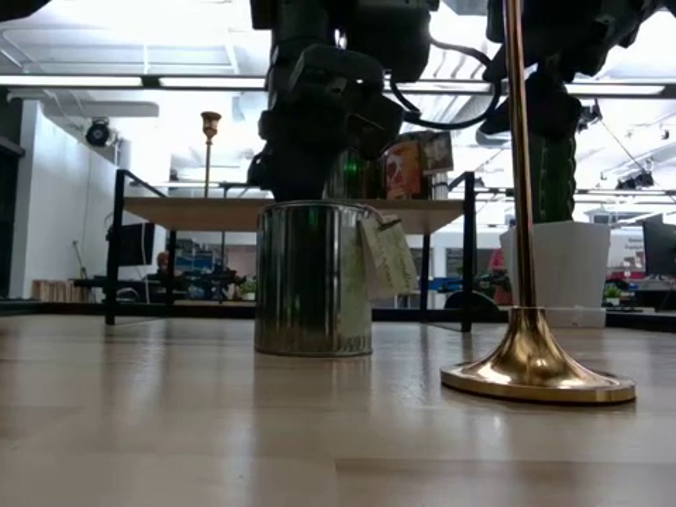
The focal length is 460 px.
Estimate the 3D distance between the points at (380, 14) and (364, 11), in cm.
1.4
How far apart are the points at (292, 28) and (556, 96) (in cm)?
23.6
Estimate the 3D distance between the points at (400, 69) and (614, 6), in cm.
16.5
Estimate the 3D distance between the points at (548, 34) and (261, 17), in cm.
22.9
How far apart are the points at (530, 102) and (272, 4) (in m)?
0.236
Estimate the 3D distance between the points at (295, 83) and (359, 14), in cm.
13.2
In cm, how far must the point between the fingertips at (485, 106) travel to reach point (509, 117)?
3.6
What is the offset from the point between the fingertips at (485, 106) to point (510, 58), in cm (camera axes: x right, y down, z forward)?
0.7, -2.6, -2.9
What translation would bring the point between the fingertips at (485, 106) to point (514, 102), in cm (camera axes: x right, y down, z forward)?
3.8, -1.4, 3.1
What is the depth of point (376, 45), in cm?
37.6
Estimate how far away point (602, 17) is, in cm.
34.9
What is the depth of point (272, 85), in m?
0.366
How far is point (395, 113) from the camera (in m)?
0.373
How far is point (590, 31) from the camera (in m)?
0.359
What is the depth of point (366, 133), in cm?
37.7
